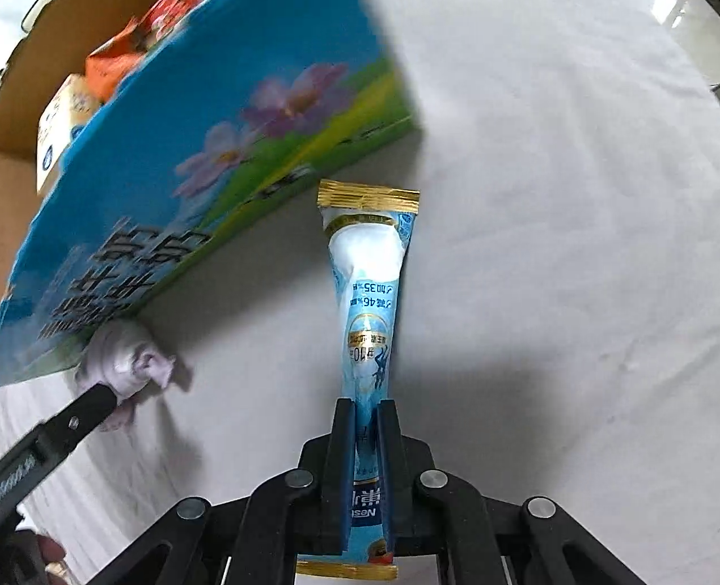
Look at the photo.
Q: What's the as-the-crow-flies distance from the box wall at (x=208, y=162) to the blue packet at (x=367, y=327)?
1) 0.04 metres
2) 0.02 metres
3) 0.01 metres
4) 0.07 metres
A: 4
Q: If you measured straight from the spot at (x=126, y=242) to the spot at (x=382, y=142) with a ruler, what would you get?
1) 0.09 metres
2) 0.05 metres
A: 1
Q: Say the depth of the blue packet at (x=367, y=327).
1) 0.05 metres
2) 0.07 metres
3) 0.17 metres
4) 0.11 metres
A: 4
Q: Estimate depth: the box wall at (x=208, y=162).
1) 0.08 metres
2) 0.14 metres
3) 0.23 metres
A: 1
